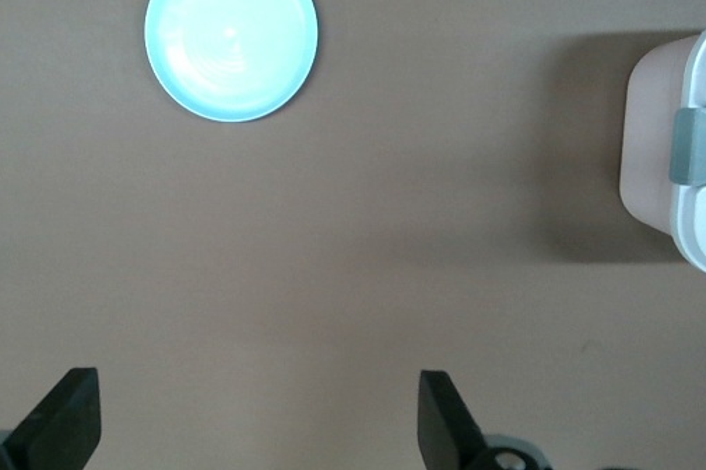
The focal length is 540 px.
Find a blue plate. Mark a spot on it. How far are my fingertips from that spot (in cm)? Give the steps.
Where the fingertips would meet: at (258, 401), depth ~ 16.4 cm
Blue plate: at (229, 18), depth ~ 58.3 cm
Forward = object depth - fingertip depth = 58.3 - 16.4 = 41.9 cm
Right of the fingertips ~ -5.7 cm
Down from the fingertips ~ -25.3 cm
Distance = sqrt(forward**2 + right**2 + down**2) = sqrt(41.9**2 + (-5.7)**2 + (-25.3)**2) = 49.3 cm
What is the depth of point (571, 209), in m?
0.613
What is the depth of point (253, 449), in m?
0.677
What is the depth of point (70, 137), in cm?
61.7
